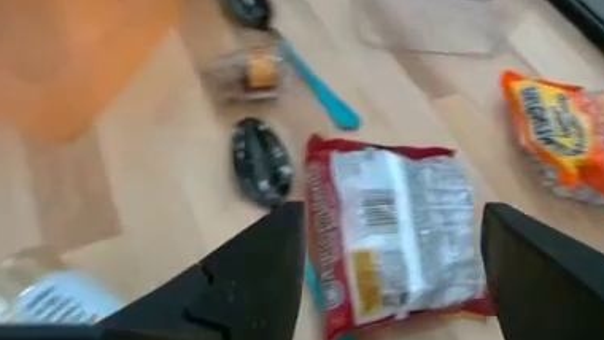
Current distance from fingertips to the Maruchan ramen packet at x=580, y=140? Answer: 32.8 centimetres.
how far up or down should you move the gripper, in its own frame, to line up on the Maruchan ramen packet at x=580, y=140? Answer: Down by 8.6 centimetres.
